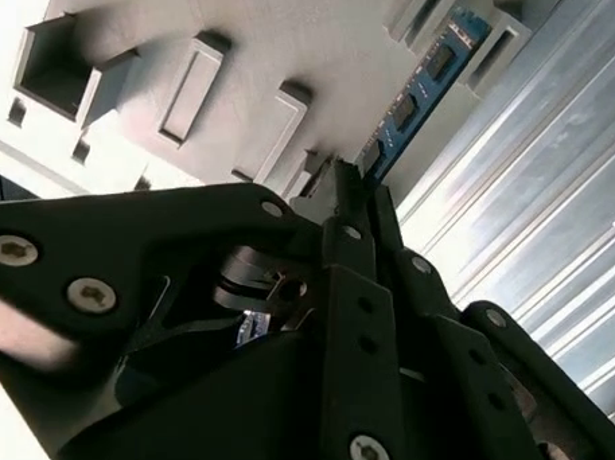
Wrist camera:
longest dimension the stick @ <417, 94>
No need to be exact. I'd say 0.05 meters.
Which has more distance from the camera: the stick @ <417, 94> or the tray @ <291, 3>? The tray is further away.
